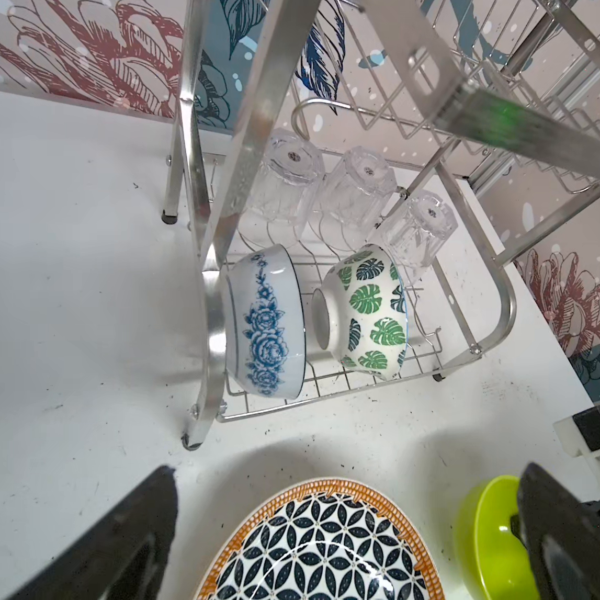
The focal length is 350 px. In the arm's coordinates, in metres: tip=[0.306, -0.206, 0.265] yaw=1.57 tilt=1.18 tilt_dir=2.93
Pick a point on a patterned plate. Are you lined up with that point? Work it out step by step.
Patterned plate: at (328, 544)
Going straight down, the gripper lands at: (187, 542)
Error right in the picture: about 0.108 m
Error up in the picture: about 0.000 m
Picture right, in the arm's axes = (cos(yaw), sin(yaw)) = (cos(1.57), sin(1.57)) = (0.001, 1.000)
Picture up, in the arm's axes = (-sin(yaw), cos(yaw)) = (-1.000, 0.001)
Move = error right * picture right + error up * picture up = 0.108 * (0.001, 1.000) + 0.000 * (-1.000, 0.001) = (0.000, 0.108) m
Target = tip + move = (0.306, -0.206) + (0.000, 0.108) = (0.306, -0.098) m
Length of the move = sqrt(0.000^2 + 0.108^2) = 0.108 m
Lined up (within 0.02 m)? 0.108 >= 0.02, so no
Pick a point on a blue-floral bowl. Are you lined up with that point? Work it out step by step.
Blue-floral bowl: at (265, 328)
Going straight down, the gripper lands at: (187, 542)
Error right in the picture: about 0.002 m
Error up in the picture: about 0.103 m
Picture right, in the arm's axes = (cos(yaw), sin(yaw)) = (cos(1.57), sin(1.57)) = (0.001, 1.000)
Picture up, in the arm's axes = (-sin(yaw), cos(yaw)) = (-1.000, 0.001)
Move = error right * picture right + error up * picture up = 0.002 * (0.001, 1.000) + 0.103 * (-1.000, 0.001) = (-0.103, 0.002) m
Target = tip + move = (0.306, -0.206) + (-0.103, 0.002) = (0.203, -0.204) m
Length of the move = sqrt((-0.103)^2 + 0.002^2) = 0.103 m
Lined up (within 0.02 m)? 0.103 >= 0.02, so no
